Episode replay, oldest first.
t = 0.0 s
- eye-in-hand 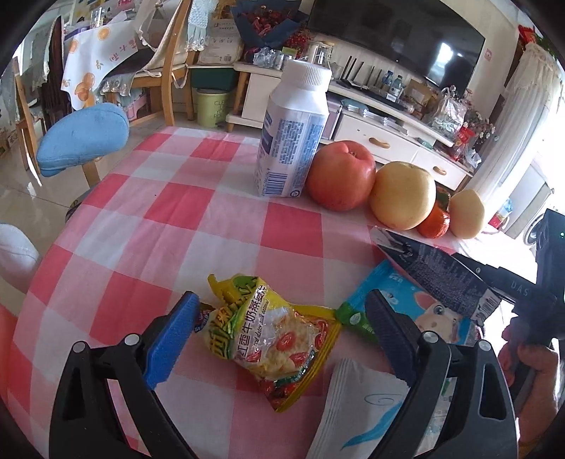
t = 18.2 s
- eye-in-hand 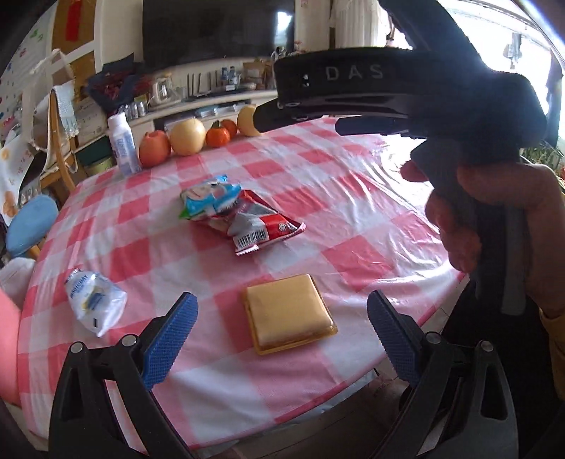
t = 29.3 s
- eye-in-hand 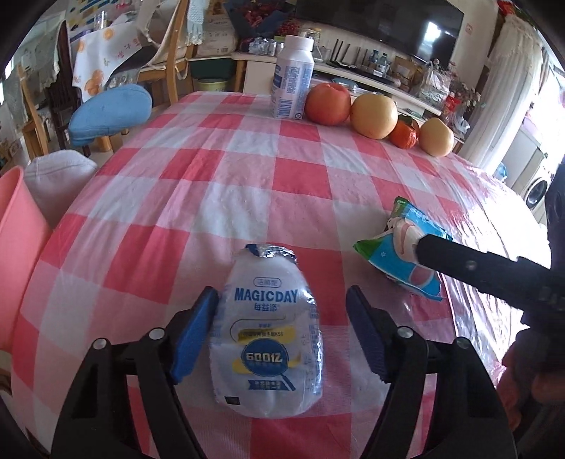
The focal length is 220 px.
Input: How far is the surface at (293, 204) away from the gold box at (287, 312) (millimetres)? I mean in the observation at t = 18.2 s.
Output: 156 mm.
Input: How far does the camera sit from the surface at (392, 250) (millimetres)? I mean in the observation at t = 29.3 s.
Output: 134 mm.
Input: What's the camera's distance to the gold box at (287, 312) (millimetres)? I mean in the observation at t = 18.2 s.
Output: 155 mm.
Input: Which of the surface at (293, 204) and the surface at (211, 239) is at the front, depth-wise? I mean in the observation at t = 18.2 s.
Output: The surface at (211, 239).
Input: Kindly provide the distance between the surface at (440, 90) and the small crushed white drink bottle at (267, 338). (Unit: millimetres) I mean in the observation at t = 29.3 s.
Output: 1754 mm.
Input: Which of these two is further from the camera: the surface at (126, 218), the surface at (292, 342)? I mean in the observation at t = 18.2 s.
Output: The surface at (126, 218).
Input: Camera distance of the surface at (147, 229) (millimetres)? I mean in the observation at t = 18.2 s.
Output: 240 mm.
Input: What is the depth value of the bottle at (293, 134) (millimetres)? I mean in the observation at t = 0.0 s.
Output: 168 mm.
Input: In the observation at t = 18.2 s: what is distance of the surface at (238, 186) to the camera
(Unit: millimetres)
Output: 236 mm.
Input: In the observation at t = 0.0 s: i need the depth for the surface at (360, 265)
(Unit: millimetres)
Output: 192 mm.
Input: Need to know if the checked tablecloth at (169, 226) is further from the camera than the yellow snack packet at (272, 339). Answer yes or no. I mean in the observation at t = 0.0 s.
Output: Yes.
